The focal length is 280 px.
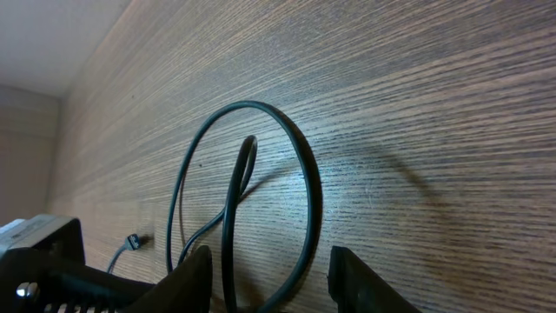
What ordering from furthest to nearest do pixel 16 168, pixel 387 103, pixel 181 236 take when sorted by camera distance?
pixel 16 168
pixel 181 236
pixel 387 103

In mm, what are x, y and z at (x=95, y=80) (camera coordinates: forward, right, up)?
(485, -311, 131)

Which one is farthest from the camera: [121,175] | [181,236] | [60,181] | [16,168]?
[16,168]

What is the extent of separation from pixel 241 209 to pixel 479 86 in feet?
0.433

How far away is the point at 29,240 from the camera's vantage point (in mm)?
154

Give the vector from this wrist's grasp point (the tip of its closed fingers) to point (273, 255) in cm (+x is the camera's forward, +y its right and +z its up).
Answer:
(5.5, -0.1, -1.8)

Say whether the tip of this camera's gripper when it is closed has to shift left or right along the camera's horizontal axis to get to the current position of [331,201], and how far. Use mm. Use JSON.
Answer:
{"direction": "right", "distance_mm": 26}

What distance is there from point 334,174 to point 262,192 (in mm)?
48

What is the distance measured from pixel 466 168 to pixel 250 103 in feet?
0.395

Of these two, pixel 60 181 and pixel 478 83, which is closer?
pixel 478 83

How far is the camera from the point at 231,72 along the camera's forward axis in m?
0.198

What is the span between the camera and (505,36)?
9.1 cm

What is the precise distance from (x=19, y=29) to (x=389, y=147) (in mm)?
631

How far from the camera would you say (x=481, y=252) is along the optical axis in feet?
0.290

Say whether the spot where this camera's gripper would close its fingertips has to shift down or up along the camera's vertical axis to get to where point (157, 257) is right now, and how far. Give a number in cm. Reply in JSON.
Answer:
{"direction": "down", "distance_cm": 5.3}

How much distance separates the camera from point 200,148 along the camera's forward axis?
0.704 ft

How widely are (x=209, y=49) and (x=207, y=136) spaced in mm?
71

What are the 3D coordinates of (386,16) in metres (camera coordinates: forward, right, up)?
(0.121, 0.048, 0.060)

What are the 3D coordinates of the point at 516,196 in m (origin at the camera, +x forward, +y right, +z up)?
(0.084, 0.073, -0.012)

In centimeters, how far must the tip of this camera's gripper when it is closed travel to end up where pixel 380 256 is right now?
4.5

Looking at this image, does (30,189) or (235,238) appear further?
(30,189)

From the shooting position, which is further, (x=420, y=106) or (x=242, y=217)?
(x=242, y=217)

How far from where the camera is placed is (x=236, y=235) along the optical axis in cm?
17.3

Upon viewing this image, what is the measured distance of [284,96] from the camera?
158 millimetres

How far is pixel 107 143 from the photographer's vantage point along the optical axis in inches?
15.30

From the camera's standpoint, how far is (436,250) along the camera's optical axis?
97mm
